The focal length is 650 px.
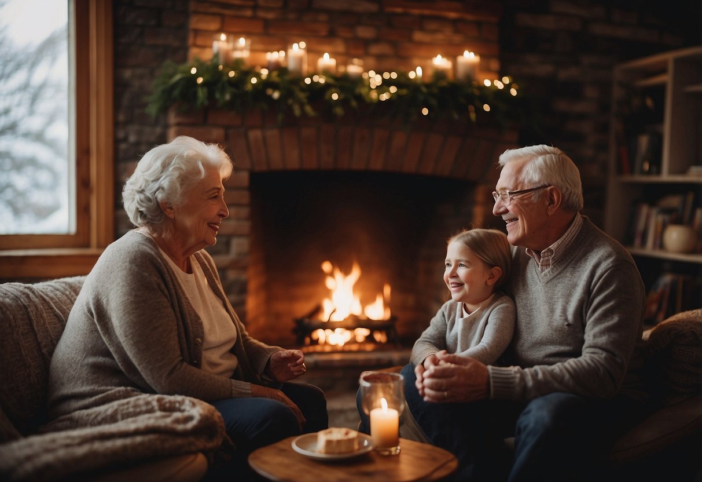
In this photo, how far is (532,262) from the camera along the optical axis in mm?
1927

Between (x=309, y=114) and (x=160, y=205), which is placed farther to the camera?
(x=309, y=114)

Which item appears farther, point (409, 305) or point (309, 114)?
point (409, 305)

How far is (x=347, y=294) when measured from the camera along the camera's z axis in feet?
11.8

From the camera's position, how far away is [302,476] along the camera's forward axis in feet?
4.48

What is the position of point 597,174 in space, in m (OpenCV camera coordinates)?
(1.37, -0.37, 3.59)

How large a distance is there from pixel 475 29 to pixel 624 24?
36.7 inches

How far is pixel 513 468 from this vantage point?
1.57 m

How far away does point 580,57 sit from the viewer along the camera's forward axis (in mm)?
3520

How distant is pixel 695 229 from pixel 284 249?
84.0 inches

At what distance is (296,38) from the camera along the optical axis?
3.14 m

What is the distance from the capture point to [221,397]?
1754 millimetres

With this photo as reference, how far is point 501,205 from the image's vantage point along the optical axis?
1914mm

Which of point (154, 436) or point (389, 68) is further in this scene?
point (389, 68)

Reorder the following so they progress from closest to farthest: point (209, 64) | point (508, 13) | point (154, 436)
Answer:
point (154, 436) < point (209, 64) < point (508, 13)

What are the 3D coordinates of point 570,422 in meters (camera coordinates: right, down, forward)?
(0.54, 0.44, 1.57)

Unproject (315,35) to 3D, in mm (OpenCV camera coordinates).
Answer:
(-173, -1008, 3162)

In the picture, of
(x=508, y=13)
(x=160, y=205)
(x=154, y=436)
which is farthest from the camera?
(x=508, y=13)

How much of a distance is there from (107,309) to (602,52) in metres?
3.02

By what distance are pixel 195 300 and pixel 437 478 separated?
870 millimetres

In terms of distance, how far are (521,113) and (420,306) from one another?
121 cm

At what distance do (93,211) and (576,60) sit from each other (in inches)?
104

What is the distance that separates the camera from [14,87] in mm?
3025
